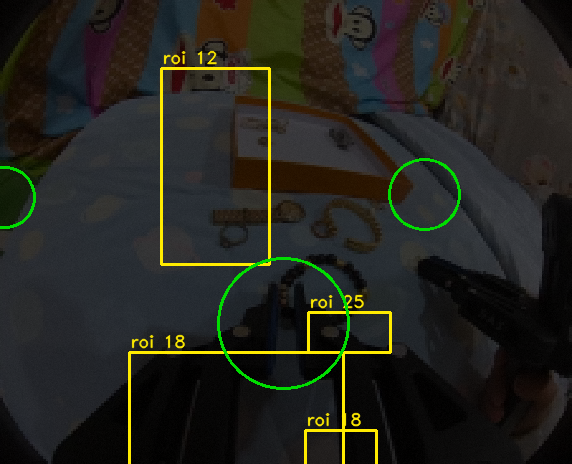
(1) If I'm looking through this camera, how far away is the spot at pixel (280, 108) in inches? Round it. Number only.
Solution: 13
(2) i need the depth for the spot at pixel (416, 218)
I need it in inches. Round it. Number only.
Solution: 10
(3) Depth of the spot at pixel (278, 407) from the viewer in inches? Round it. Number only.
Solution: 4
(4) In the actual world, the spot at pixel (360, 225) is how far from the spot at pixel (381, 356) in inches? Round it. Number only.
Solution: 6
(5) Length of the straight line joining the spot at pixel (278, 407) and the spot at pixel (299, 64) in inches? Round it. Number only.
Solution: 25
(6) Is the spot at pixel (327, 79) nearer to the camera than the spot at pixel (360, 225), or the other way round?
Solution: spot at pixel (360, 225)
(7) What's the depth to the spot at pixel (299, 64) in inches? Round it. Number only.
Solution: 18
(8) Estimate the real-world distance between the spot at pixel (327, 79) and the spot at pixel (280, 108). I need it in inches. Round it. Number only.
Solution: 12
